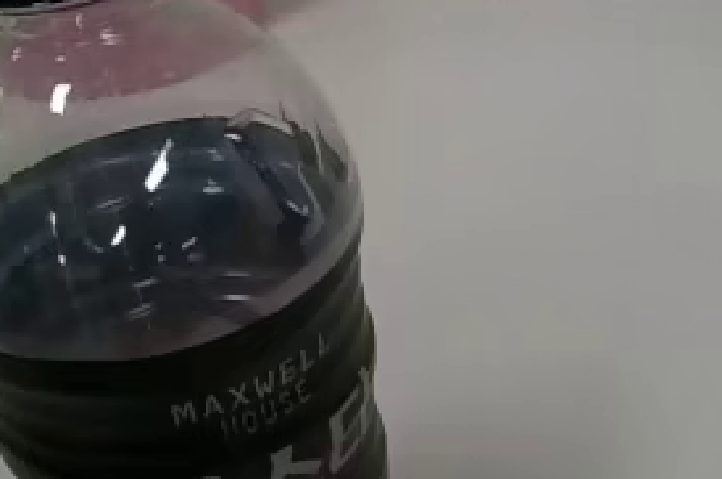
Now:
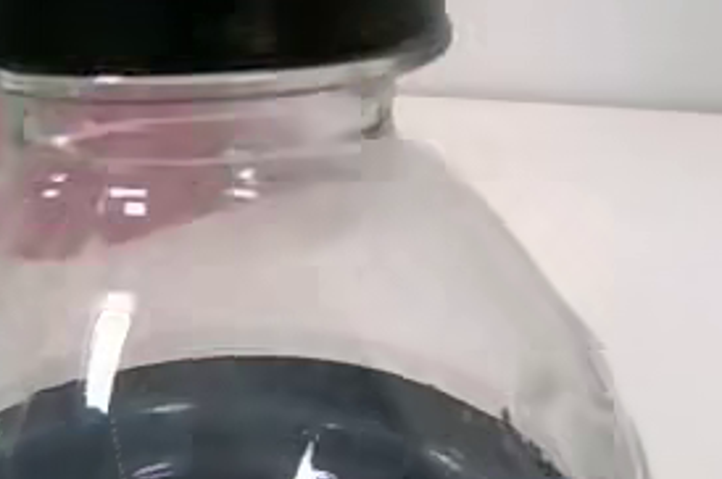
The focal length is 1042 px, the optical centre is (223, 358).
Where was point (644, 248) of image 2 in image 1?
[625, 81]
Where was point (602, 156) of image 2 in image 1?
[606, 3]
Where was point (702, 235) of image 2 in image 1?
[679, 68]
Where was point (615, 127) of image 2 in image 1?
out of view
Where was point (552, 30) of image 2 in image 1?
out of view
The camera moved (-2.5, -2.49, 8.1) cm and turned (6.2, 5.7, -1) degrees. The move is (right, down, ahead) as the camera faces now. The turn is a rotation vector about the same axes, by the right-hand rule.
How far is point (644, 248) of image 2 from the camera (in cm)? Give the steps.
Match in image 1: (625, 81)
Lens distortion: small
Corrected for the turn = (625, 81) rotated by (-6.2, -5.7, 1) degrees = (506, 211)
Parallax in x = 506 − 644 = -138 px
Pixels from centre = 506 − 223 = 283 px
Depth = (focal length × move right − pixels from centre × move ahead) / parallax = (1042 × (-2.5) − 283 × 8.1) / (-138) = (-2605 − 2292.3) / (-138) = -4897.3 / (-138) = 35.5 cm
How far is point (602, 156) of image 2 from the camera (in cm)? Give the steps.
Match in image 1: (606, 3)
Lens distortion: small
Corrected for the turn = (606, 3) rotated by (-6.2, -5.7, 1) degrees = (488, 139)
Parallax in x = 488 − 602 = -114 px
Pixels from centre = 488 − 223 = 265 px
Depth = (focal length × move right − pixels from centre × move ahead) / parallax = (1042 × (-2.5) − 265 × 8.1) / (-114) = (-2605 − 2146.5) / (-114) = -4751.5 / (-114) = 41.7 cm
